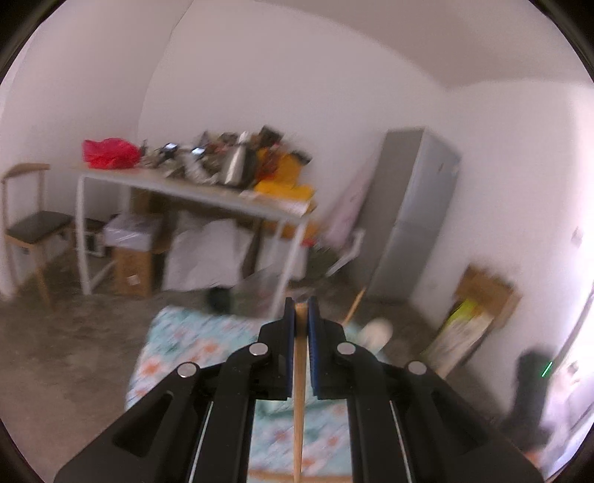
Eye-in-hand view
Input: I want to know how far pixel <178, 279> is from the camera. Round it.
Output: Around 1.3 metres
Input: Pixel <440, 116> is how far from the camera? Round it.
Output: Around 2.0 metres
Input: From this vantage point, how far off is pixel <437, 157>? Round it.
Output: Around 1.6 metres
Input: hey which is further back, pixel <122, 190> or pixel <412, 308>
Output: Pixel <412, 308>
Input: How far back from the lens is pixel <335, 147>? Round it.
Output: Around 2.0 metres
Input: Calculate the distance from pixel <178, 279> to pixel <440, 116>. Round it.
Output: Around 3.1 metres
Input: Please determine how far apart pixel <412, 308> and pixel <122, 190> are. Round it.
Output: Around 3.1 metres
